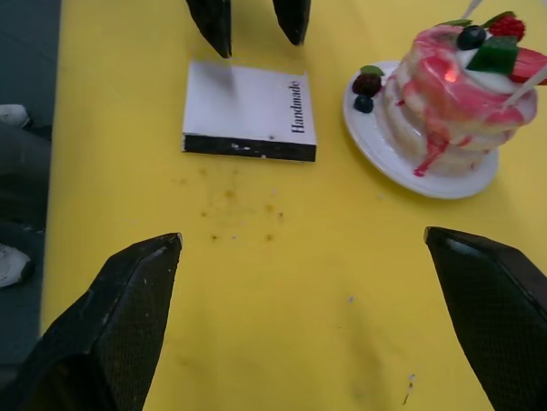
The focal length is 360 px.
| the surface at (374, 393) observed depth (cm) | 17 |
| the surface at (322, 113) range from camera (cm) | 26 |
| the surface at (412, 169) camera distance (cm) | 23 |
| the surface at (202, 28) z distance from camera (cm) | 22 |
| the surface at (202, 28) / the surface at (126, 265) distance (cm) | 19 |
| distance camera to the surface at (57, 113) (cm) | 21 |
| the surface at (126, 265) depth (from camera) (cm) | 7 |
